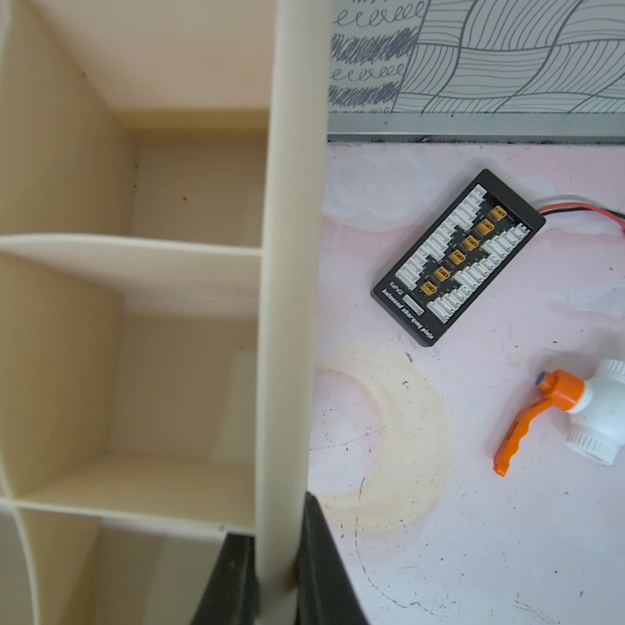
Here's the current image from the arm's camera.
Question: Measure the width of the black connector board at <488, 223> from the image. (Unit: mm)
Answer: 67 mm

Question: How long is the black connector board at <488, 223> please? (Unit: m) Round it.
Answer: 0.14 m

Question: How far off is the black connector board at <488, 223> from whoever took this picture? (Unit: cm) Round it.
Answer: 31 cm

